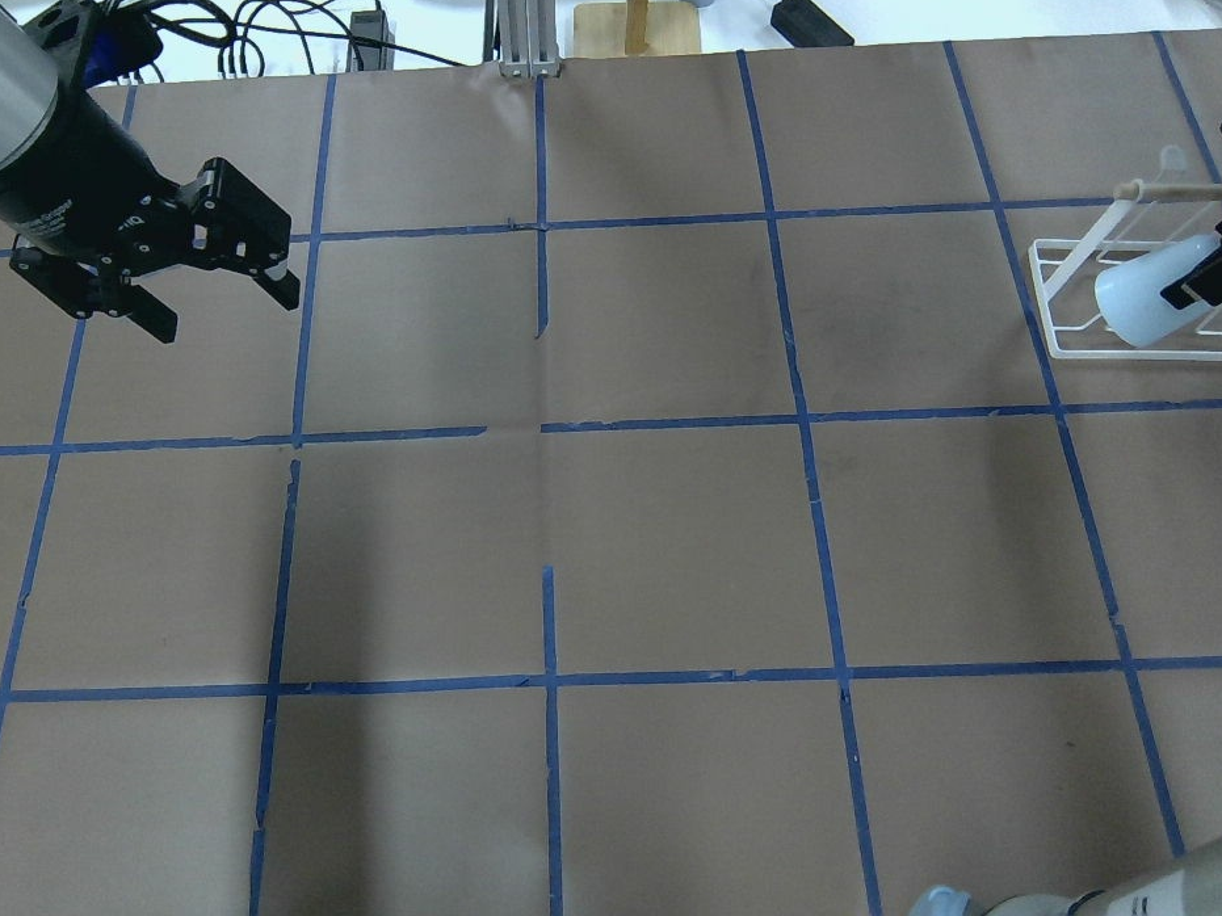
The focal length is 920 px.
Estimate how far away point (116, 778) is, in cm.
77.1
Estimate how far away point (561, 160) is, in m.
1.018
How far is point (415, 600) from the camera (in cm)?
82.2
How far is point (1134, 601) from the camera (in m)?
0.788
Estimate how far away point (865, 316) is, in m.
0.914
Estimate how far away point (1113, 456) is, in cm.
83.8
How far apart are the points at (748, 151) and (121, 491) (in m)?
0.741
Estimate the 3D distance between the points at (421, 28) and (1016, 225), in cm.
77.4
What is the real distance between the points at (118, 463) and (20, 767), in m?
0.283
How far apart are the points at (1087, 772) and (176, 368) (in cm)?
90.0
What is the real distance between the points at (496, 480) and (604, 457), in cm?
10.4
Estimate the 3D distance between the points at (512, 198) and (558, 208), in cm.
5.2
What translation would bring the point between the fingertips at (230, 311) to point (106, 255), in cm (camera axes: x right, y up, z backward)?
-4.0, 1.9, 8.1
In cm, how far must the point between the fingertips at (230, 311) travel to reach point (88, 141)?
15.5
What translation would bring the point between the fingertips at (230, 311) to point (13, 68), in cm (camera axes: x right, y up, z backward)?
-3.7, 7.9, 17.7
